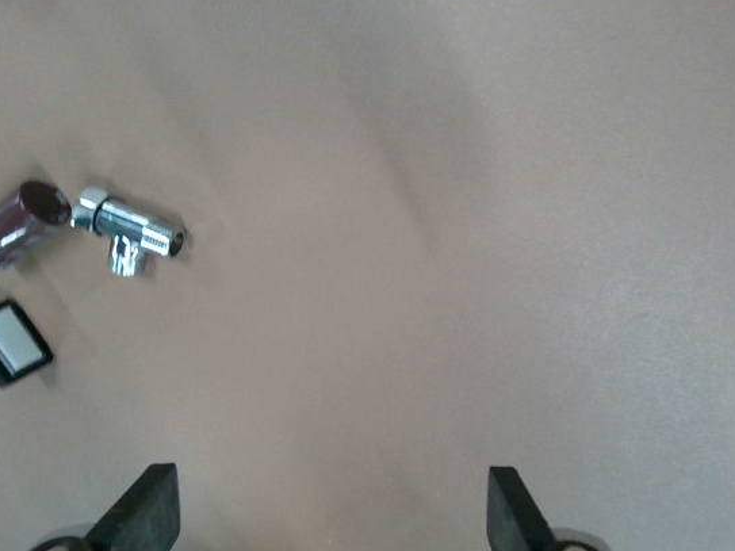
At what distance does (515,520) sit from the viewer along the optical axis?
0.120 meters

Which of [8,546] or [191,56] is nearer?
[191,56]

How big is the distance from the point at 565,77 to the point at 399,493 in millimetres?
242

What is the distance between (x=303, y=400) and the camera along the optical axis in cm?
30.9

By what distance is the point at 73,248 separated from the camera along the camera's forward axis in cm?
31.8

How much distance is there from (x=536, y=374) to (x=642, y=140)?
0.398 feet

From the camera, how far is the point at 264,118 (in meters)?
0.267

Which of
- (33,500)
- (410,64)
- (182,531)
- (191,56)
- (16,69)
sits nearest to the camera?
(410,64)

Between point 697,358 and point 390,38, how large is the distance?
20.9 cm

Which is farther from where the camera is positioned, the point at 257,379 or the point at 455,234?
the point at 257,379

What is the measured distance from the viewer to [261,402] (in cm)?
31.7

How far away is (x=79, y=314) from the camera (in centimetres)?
33.3

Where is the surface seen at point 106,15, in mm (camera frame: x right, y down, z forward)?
(-134, -133, 272)

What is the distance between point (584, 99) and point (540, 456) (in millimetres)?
183

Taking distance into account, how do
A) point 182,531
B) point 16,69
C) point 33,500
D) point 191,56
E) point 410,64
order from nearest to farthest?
point 410,64
point 191,56
point 16,69
point 182,531
point 33,500

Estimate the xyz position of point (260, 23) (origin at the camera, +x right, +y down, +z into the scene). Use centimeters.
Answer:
(-5.1, -12.0, 25.4)

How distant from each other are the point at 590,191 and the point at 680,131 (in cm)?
4.2

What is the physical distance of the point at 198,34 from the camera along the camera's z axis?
0.263 meters

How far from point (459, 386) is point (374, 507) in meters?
0.102

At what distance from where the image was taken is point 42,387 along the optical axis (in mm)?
360

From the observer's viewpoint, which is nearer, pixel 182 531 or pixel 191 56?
pixel 191 56

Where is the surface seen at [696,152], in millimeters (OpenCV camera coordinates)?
(140, -53, 225)

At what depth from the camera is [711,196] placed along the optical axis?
228mm
